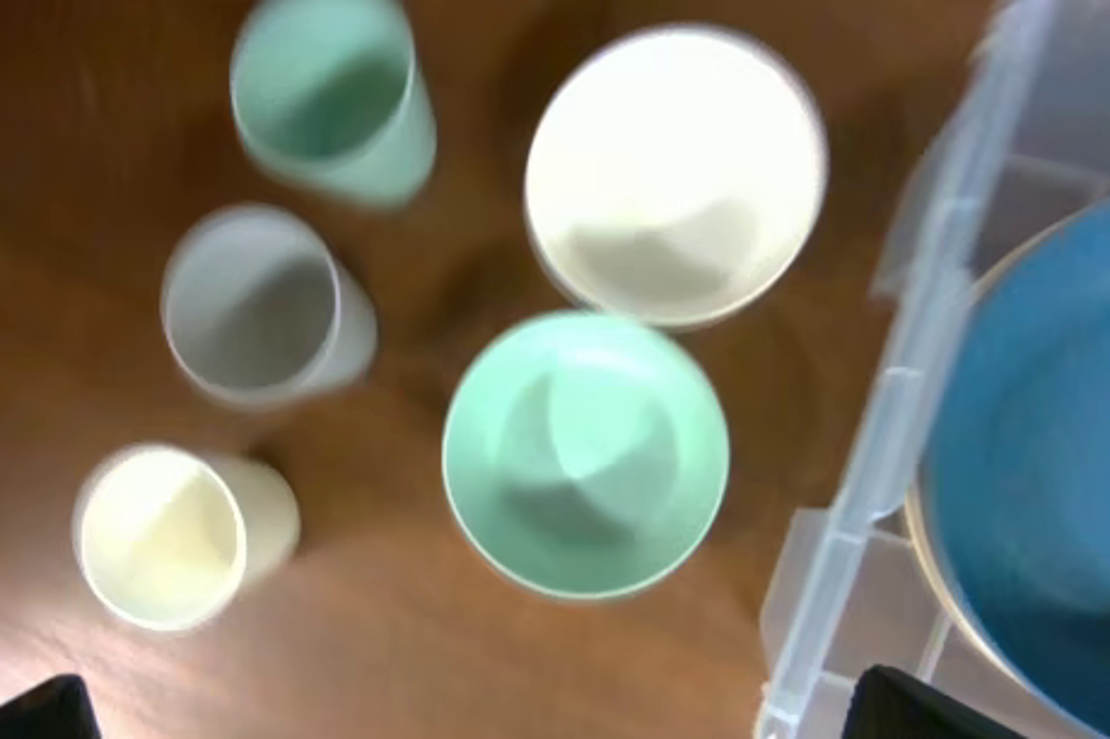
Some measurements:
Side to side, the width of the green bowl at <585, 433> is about 121 millimetres.
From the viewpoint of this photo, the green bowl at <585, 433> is 377 millimetres away.
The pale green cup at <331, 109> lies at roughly 377 millimetres from the camera.
